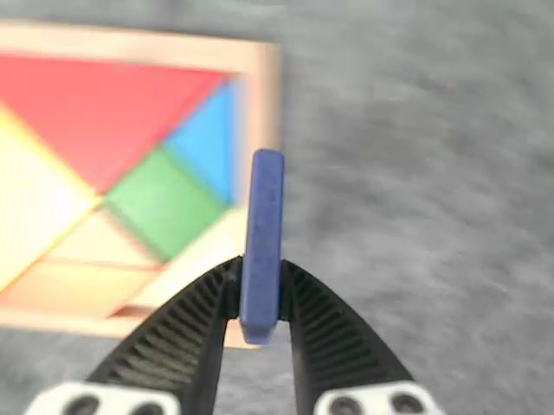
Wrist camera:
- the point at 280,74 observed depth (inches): 5.6
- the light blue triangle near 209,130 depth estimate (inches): 5.5
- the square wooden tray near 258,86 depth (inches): 5.3
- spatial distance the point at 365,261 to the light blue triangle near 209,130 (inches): 3.3
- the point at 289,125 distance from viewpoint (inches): 5.8
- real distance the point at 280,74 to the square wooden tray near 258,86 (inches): 0.5
